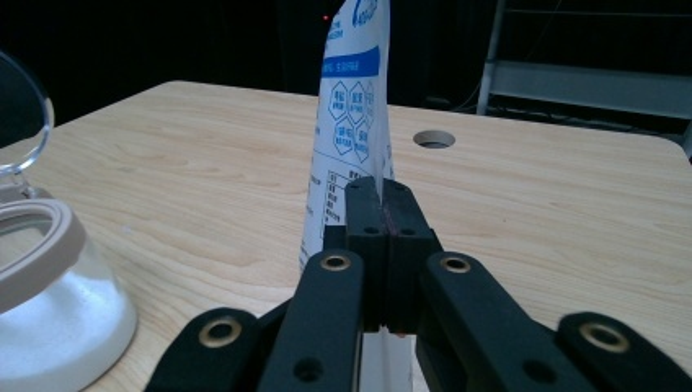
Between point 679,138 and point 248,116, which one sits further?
point 679,138

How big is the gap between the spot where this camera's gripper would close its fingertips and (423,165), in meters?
0.278

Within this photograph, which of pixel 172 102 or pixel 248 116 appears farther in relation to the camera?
pixel 172 102

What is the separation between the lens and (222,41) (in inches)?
58.75

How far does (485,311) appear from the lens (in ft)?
0.194

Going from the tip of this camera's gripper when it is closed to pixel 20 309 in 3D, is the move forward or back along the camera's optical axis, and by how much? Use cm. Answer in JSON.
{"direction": "forward", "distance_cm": 6.2}

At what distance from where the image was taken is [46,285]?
17.2 centimetres

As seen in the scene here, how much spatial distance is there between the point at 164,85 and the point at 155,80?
0.892 metres

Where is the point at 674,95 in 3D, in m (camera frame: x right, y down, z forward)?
(1.131, -0.344, 1.212)

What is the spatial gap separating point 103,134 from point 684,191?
0.682 m

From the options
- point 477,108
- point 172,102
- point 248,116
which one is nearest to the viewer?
point 248,116

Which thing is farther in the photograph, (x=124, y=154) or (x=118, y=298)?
(x=124, y=154)

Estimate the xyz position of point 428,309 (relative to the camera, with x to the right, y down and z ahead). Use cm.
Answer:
(1.8, 2.4, 7.5)

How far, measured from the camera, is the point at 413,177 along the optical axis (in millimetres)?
360

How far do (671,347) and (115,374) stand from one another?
32.5cm

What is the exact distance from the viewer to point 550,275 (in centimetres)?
24.8

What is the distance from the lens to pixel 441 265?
0.237 ft

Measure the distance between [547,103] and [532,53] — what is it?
216 millimetres

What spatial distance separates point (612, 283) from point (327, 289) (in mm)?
257

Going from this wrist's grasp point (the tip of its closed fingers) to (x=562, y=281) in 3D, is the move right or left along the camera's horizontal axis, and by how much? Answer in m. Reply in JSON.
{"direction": "right", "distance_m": 0.141}

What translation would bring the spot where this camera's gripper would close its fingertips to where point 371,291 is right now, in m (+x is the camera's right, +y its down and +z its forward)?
(-0.003, 0.016, -0.031)

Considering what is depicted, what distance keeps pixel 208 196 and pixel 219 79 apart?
1.350 meters

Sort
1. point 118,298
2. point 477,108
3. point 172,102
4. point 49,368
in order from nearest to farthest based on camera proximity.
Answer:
point 49,368 → point 118,298 → point 172,102 → point 477,108

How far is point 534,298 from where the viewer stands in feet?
0.770

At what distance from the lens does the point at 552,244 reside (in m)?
0.272

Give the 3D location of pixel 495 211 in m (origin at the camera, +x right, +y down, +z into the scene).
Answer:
(0.131, 0.014, 0.309)

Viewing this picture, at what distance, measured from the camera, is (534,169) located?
0.357m
